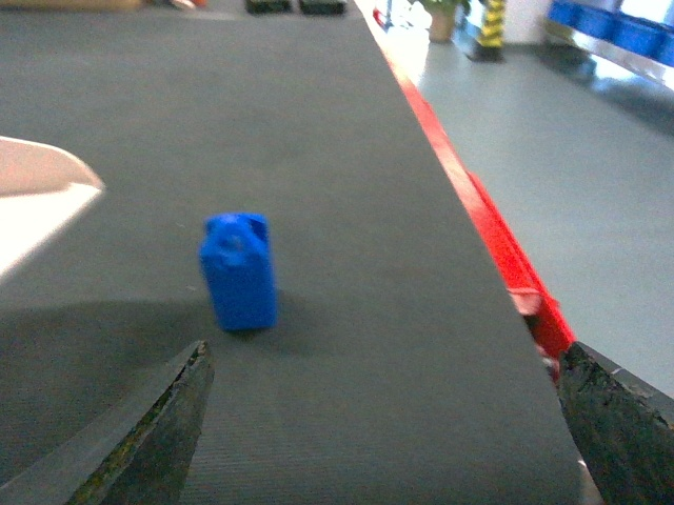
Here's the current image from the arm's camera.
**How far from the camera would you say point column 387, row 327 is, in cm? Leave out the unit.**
34.5

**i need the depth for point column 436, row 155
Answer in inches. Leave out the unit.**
23.7

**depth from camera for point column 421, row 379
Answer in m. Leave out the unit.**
0.308

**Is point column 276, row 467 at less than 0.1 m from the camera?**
no

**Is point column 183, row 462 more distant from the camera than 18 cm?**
no

